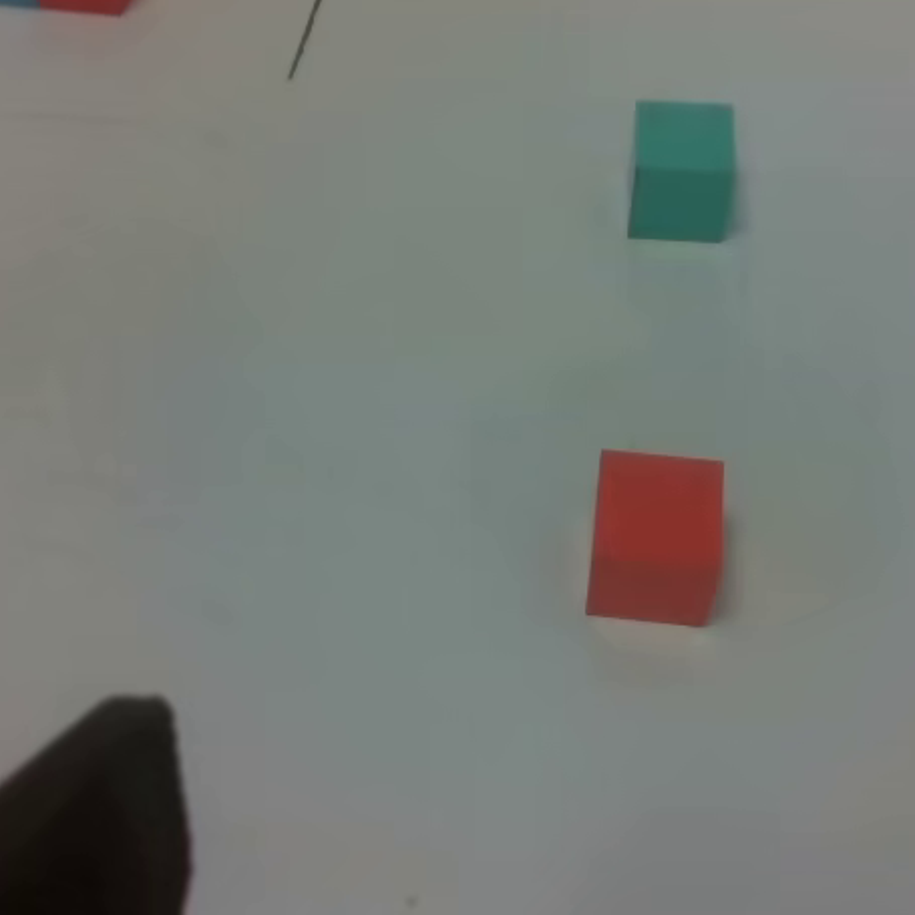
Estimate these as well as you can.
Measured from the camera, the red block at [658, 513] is 38.2 cm away.
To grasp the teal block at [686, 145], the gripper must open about 4.0 cm.
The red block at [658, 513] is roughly 3.9 cm across.
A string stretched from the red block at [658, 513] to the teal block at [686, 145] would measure 18.6 cm.
